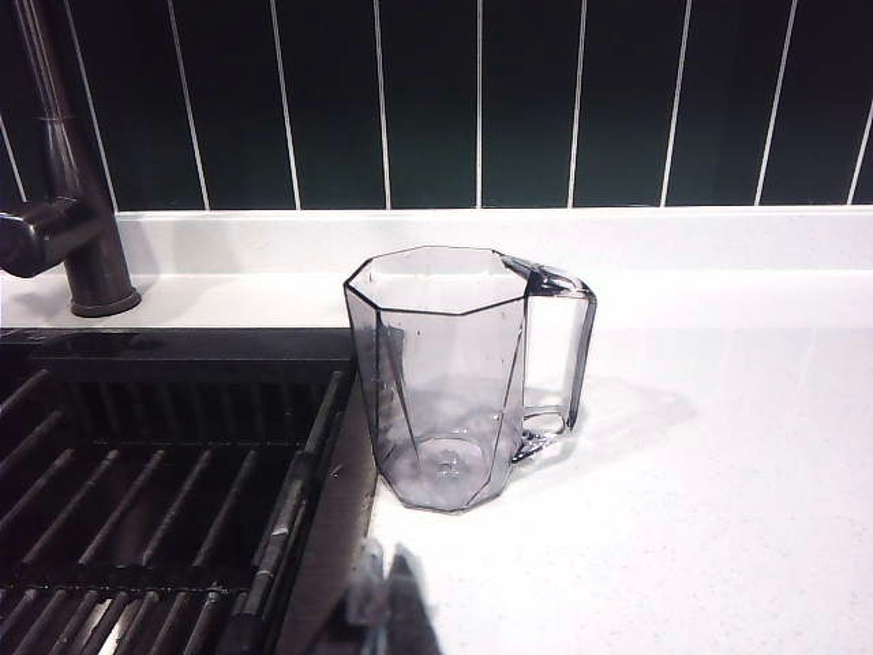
The lateral offset of the faucet located at (71, 228) from the gripper fingertips is 25cm left.
With respect to the fingers, the ribbed black drainer rack located at (156, 497) is located on the left.
